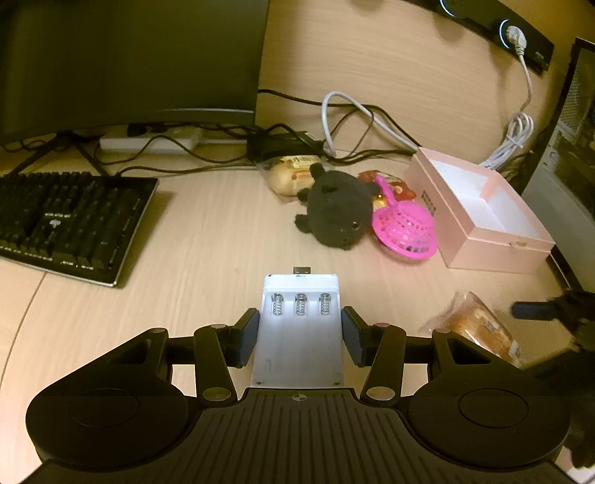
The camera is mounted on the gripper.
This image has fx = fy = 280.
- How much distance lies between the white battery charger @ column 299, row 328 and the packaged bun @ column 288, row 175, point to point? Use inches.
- Roughly 9.0 inches.
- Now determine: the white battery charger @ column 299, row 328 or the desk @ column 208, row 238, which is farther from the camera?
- The desk lies farther out.
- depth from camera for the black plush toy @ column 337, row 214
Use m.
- I'd estimate 0.269 meters.
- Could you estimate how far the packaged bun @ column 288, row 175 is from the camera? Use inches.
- 12.7 inches, roughly.
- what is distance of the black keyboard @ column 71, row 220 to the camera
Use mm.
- It's roughly 212 millimeters from the lens.
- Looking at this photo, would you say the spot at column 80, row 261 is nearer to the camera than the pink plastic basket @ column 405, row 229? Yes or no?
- Yes
